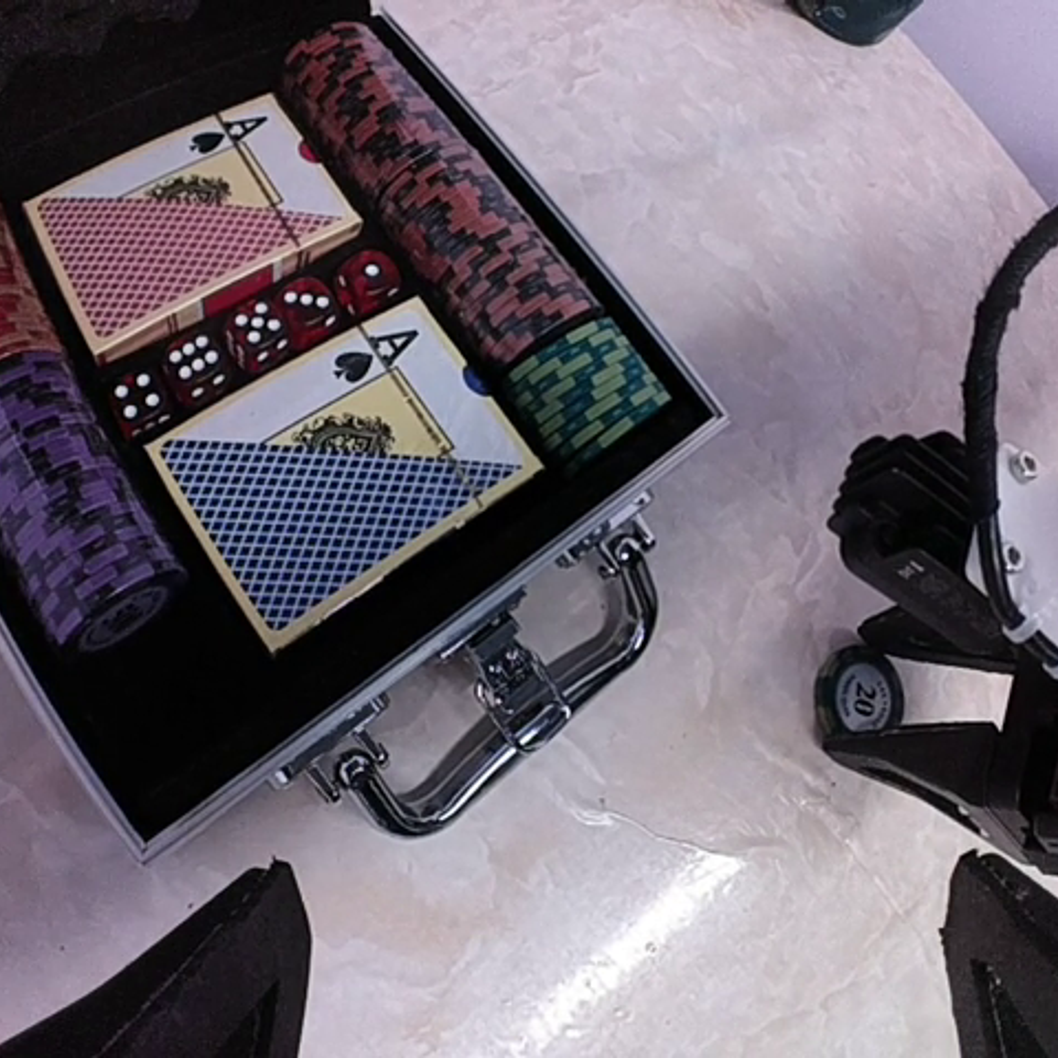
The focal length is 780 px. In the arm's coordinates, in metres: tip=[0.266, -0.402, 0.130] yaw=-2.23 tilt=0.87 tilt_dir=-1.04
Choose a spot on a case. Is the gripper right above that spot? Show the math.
Case: at (29, 93)
Where the gripper would land: (443, 851)
Gap right in the picture ~ -0.159 m
Gap up in the picture ~ 0.199 m
Picture right, in the arm's axes = (cos(yaw), sin(yaw)) = (cos(-2.23), sin(-2.23)) = (-0.612, -0.790)
Picture up, in the arm's axes = (-sin(yaw), cos(yaw)) = (0.790, -0.612)
Move = gap right * picture right + gap up * picture up = -0.159 * (-0.612, -0.790) + 0.199 * (0.790, -0.612) = (0.255, 0.004) m
Target = tip + move = (0.266, -0.402) + (0.255, 0.004) = (0.521, -0.398) m
Distance to move = sqrt(0.255**2 + 0.004**2) = 0.255 m
Lined up (within 0.02 m)? 0.255 >= 0.02, so no
